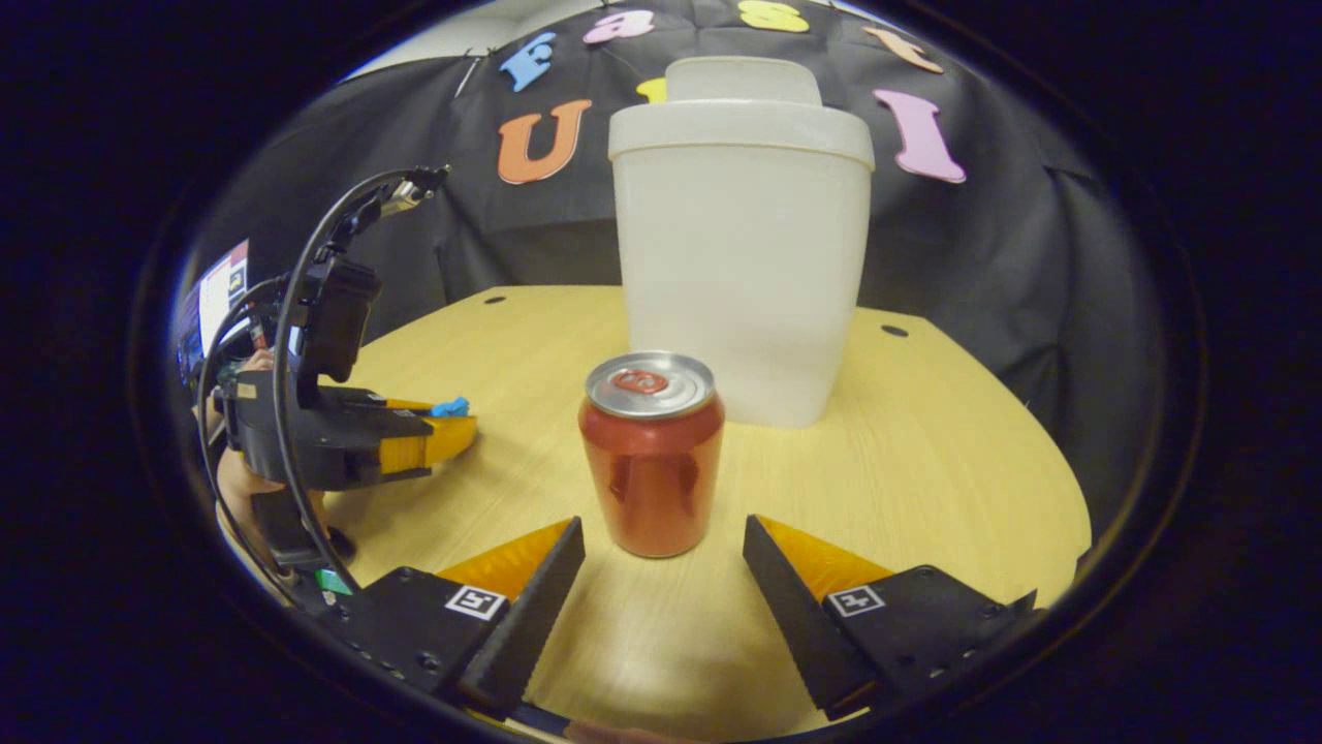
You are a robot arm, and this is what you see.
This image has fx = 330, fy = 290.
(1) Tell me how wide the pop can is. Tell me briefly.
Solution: About 2.2 inches across.
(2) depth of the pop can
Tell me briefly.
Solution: Somewhere near 4.8 inches.
